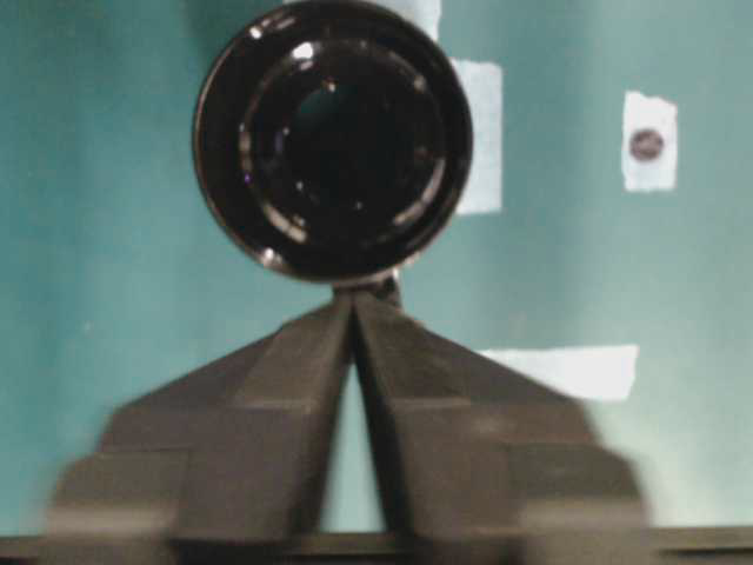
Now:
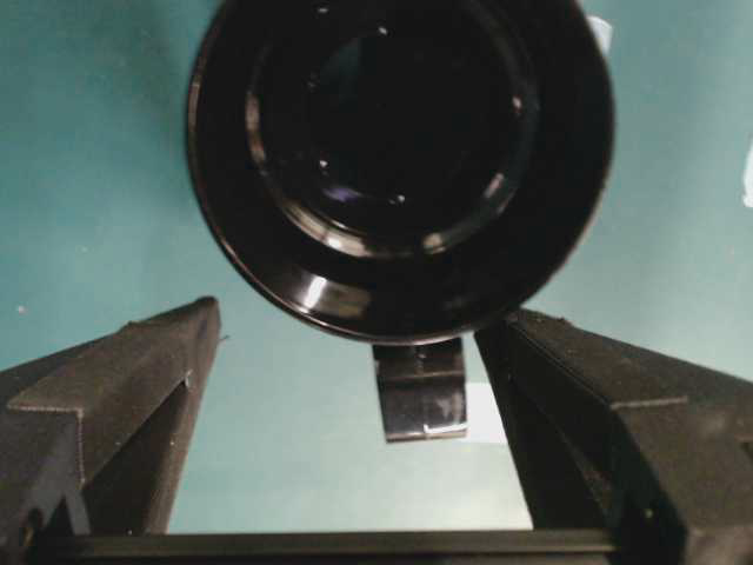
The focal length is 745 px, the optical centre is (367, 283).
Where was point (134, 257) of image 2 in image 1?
[168, 277]
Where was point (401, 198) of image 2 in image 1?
[359, 204]
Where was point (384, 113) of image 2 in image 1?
[340, 147]
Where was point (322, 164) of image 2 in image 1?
[299, 188]
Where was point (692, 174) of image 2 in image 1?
[579, 170]
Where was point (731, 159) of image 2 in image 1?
[607, 156]
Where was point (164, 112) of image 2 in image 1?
[184, 166]
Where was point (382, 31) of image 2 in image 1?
[333, 89]
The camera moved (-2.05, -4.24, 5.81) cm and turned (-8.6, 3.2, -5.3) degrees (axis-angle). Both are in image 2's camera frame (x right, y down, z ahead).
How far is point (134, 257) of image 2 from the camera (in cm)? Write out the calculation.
Same point in image 1: (168, 277)
Lens distortion: small
Without the rotation = (168, 277) rotated by (8.6, -3.2, 5.3) degrees = (126, 142)
Disparity in y = 142 − 257 = -115 px
Pixels from centre = 142 − 283 = -141 px
Depth = (focal length × move down − pixels from centre × move ahead) ÷ disparity = (745 × (-4.24) − (-141) × 5.81) ÷ (-115) = (-3158.8 − (-819.21)) ÷ (-115) = -2339.59 ÷ (-115) = 20.3 cm
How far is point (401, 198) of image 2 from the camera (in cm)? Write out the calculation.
Same point in image 1: (359, 204)
Lens distortion: small
Without the rotation = (359, 204) rotated by (8.6, -3.2, 5.3) degrees = (329, 86)
Disparity in y = 86 − 198 = -112 px
Pixels from centre = 86 − 283 = -197 px
Depth = (focal length × move down − pixels from centre × move ahead) ÷ disparity = (745 × (-4.24) − (-197) × 5.81) ÷ (-112) = (-3158.8 − (-1144.57)) ÷ (-112) = -2014.23 ÷ (-112) = 18.0 cm
